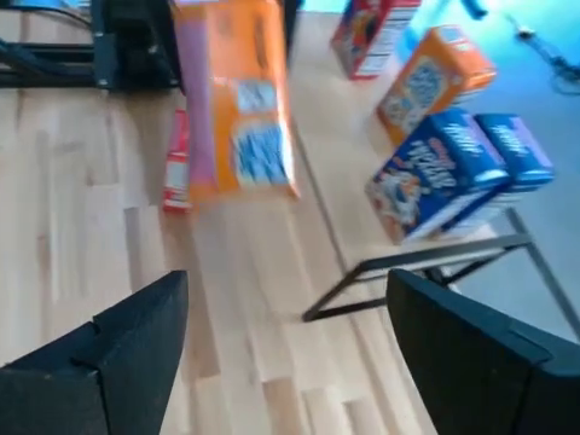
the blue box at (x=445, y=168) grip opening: 8.1 centimetres.
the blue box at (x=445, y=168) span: 12.3 centimetres.
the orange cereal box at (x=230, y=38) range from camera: 13.3 centimetres.
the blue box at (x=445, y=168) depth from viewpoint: 32.8 centimetres.
